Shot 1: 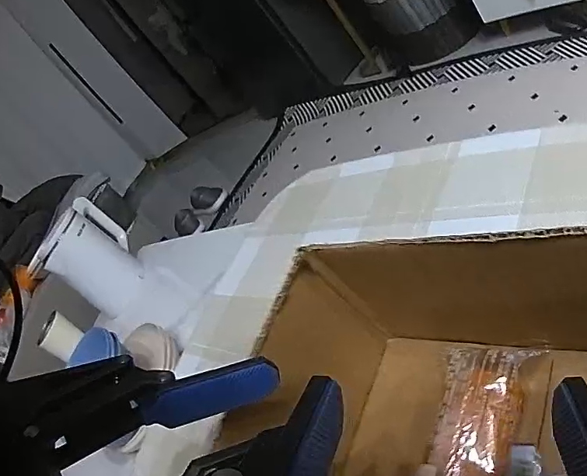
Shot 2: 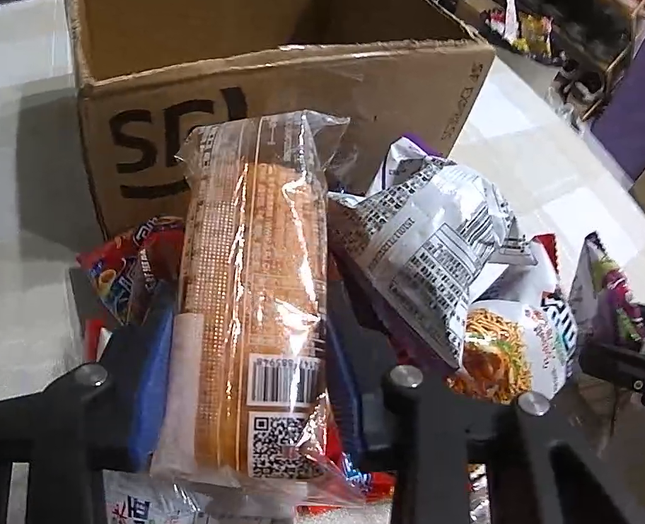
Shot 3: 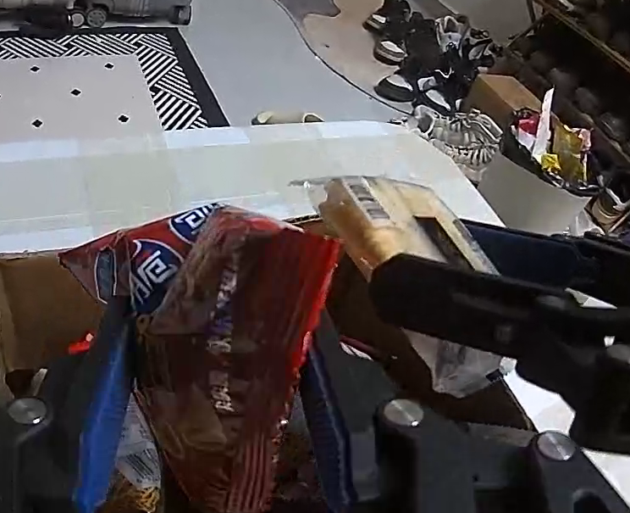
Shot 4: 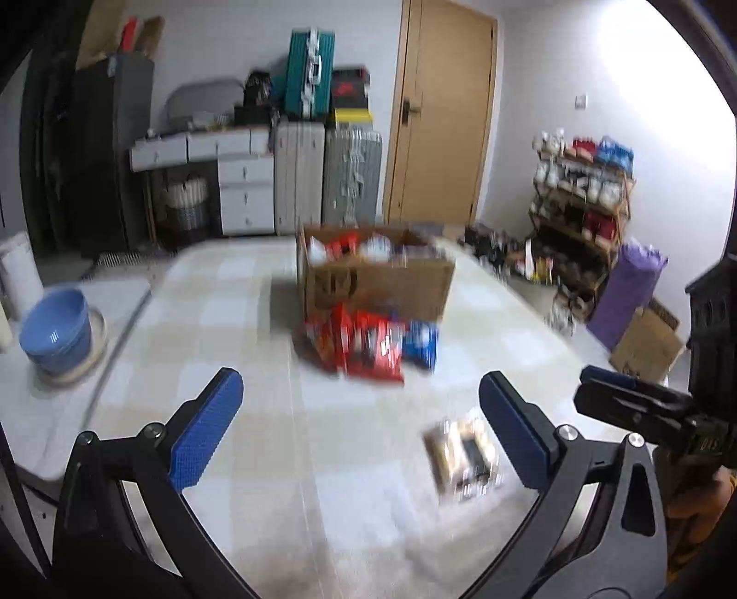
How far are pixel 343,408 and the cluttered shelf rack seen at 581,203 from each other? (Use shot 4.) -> about 2.3 m
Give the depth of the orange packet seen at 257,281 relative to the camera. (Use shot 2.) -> about 0.1 m
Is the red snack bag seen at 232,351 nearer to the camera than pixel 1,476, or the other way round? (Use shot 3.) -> pixel 1,476
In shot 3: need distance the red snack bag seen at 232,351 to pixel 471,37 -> about 2.5 m
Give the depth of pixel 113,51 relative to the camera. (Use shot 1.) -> about 2.7 m
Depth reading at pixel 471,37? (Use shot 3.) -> about 2.3 m
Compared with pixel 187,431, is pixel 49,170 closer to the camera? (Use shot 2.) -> no
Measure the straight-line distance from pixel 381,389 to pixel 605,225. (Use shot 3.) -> about 2.0 m
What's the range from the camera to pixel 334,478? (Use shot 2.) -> about 0.1 m
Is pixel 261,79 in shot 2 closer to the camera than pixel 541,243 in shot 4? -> yes
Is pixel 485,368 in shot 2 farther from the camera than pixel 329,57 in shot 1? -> no
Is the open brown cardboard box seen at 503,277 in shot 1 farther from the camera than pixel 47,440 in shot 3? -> yes
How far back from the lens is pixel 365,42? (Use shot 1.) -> about 1.9 m
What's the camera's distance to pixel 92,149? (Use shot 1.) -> about 3.3 m
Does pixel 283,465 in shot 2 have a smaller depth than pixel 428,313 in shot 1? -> yes
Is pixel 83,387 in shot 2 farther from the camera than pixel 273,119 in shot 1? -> no
